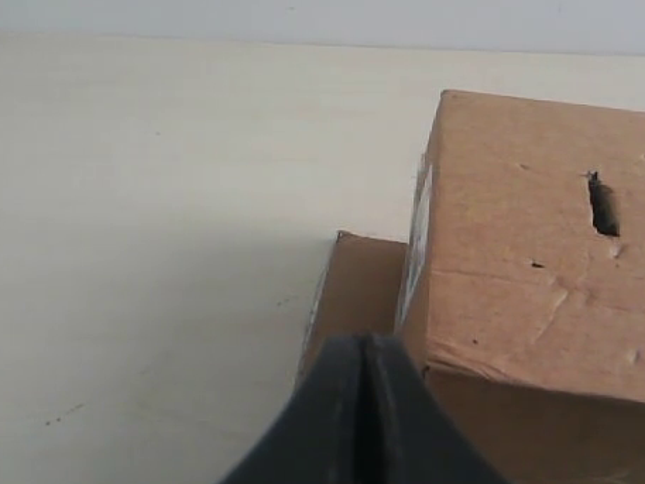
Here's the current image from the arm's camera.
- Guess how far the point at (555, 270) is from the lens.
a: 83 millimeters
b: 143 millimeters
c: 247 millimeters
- c
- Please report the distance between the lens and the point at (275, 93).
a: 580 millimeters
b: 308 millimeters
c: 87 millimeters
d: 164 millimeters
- a
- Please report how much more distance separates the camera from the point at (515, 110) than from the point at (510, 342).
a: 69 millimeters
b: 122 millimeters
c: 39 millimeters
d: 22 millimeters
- b
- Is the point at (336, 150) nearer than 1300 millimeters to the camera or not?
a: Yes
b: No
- a
